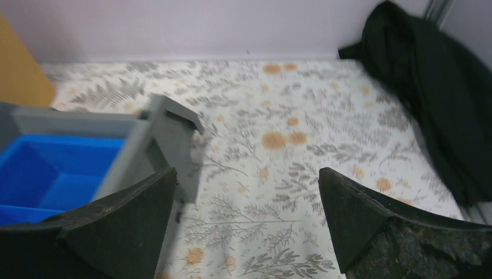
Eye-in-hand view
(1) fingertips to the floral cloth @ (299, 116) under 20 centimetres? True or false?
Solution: False
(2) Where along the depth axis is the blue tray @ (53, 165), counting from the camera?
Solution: Depth: 37.2 centimetres.
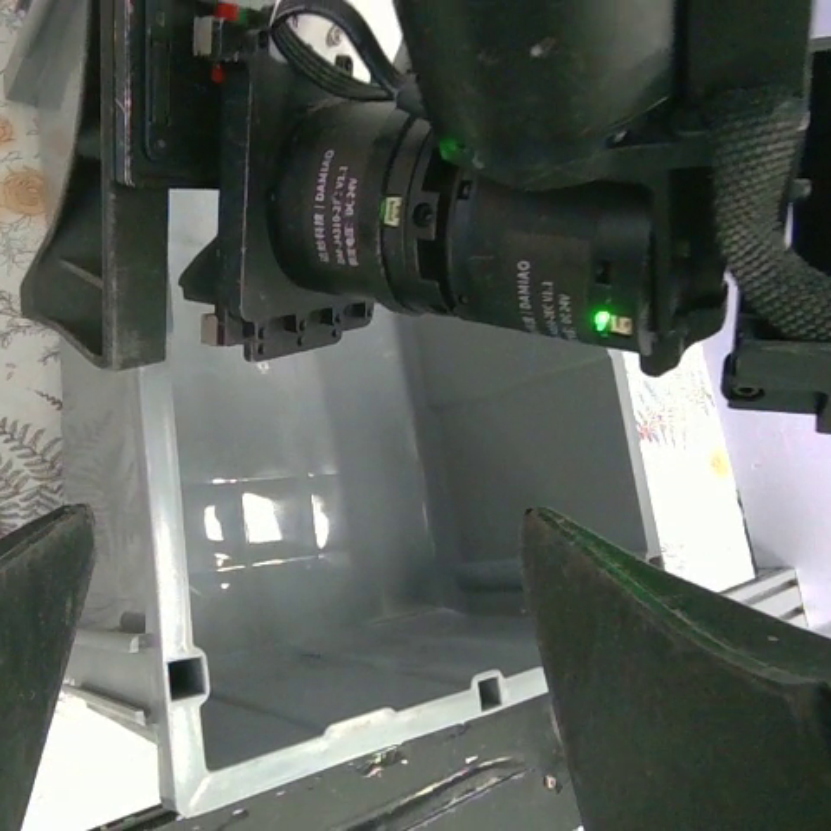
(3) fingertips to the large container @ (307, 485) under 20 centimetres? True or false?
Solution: False
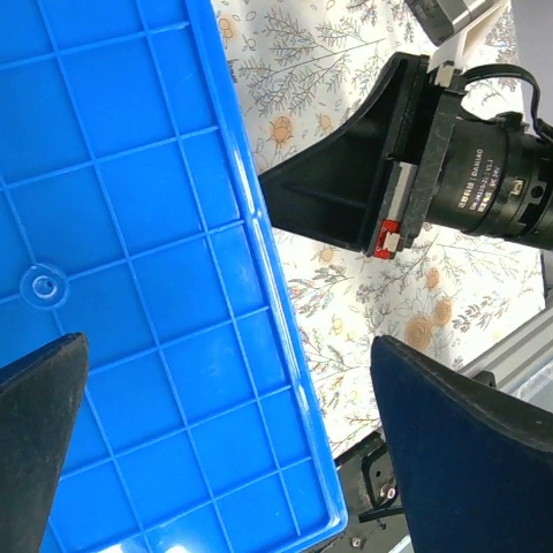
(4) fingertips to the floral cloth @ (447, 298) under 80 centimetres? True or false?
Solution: True
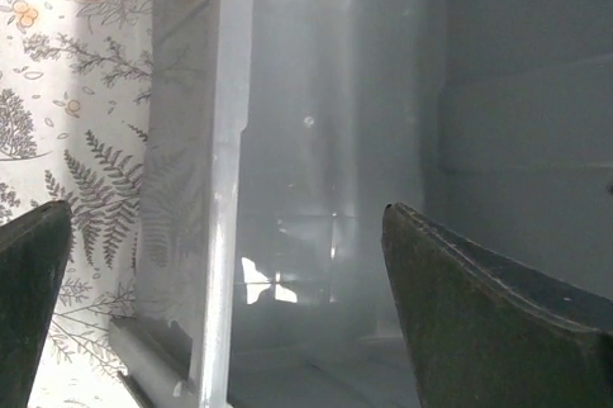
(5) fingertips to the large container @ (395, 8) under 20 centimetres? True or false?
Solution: False
